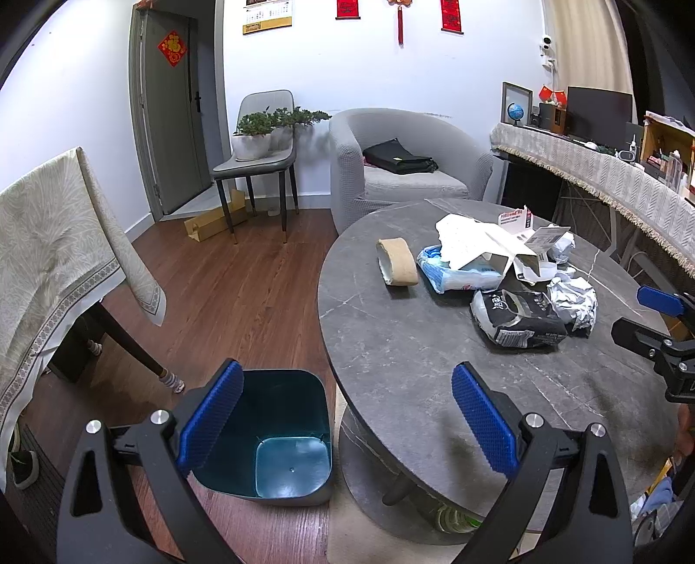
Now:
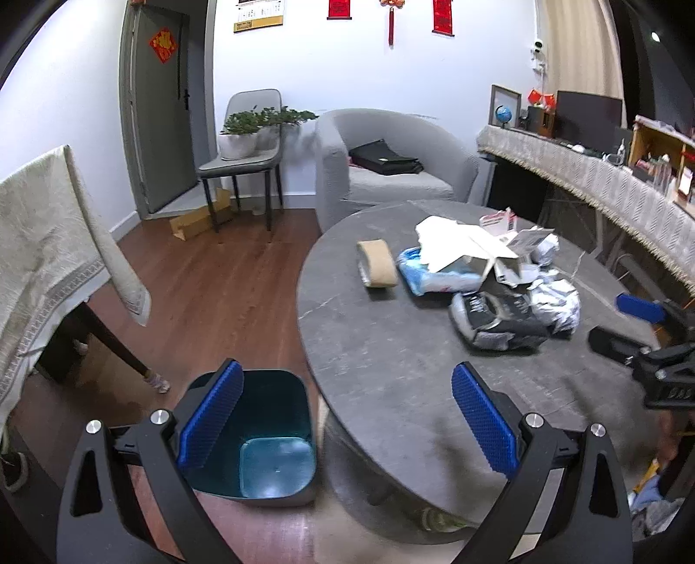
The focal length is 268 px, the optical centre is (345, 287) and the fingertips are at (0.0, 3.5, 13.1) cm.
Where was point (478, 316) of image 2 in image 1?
[499, 314]
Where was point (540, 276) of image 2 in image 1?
[558, 274]
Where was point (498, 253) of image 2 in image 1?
[518, 250]
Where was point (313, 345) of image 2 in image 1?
[335, 344]
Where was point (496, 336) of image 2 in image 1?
[517, 334]
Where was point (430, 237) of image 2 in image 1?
[450, 235]
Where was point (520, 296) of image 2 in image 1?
[539, 294]
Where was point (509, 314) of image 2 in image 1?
[529, 312]
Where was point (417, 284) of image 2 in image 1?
[438, 282]
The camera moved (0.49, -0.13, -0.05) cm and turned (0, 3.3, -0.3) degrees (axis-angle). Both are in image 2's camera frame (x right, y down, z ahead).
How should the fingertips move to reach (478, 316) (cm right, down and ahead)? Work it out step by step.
Same point in image 1: (499, 314)
Lens distortion: too large to triangulate
Estimated depth ~ 16.7 cm
Right of the camera ~ 9.2 cm
Down from the camera ~ 2.0 cm
Offset = (right, down, depth) - fingertips = (9.2, 2.0, 16.7) - (0.0, 3.5, 13.1) = (9.2, -1.5, 3.6) cm
Would closing now pinch that exact spot? no
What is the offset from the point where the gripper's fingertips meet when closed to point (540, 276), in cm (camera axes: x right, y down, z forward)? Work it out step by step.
Same point in image 1: (558, 274)
Lens distortion: too large to triangulate
Estimated depth ~ 20.4 cm
Right of the camera ~ 18.5 cm
Down from the camera ~ -1.0 cm
Offset = (right, down, depth) - fingertips = (18.5, -1.0, 20.4) - (0.0, 3.5, 13.1) = (18.5, -4.5, 7.3) cm
Would closing now pinch that exact spot? no
